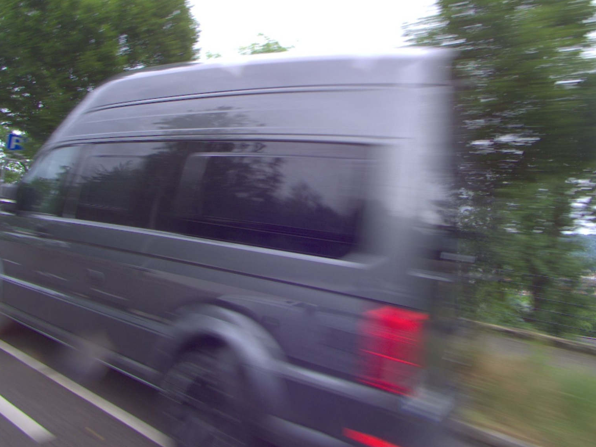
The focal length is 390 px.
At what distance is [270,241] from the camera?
242cm

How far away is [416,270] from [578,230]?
29.6 feet

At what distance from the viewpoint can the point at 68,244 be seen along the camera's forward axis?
11.8 feet

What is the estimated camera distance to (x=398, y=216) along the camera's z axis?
2.07 meters

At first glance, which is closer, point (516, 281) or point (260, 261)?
point (260, 261)

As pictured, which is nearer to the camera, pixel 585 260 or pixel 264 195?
pixel 264 195

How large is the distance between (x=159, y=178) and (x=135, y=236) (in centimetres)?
47

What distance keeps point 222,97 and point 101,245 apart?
5.02ft

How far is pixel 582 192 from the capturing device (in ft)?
29.1

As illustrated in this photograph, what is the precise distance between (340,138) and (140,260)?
176 cm

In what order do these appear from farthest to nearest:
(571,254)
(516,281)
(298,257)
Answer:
(516,281)
(571,254)
(298,257)

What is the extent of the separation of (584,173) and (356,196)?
3186 mm

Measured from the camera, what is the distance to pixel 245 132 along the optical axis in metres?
2.68

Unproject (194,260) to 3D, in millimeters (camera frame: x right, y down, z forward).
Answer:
(-714, 246, 2670)

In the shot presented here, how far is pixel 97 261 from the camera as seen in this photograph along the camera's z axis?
324 cm

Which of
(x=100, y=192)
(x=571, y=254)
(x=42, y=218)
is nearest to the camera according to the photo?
(x=100, y=192)

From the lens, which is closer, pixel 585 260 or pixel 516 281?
pixel 585 260

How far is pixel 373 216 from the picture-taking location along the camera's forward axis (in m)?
2.11

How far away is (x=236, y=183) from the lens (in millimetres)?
2549

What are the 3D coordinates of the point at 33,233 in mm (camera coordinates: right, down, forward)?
(-2604, 96, 3877)

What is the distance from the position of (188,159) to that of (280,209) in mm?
1051

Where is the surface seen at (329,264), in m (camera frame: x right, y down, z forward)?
(0.18, 0.22, 2.21)

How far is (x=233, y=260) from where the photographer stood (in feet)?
8.13
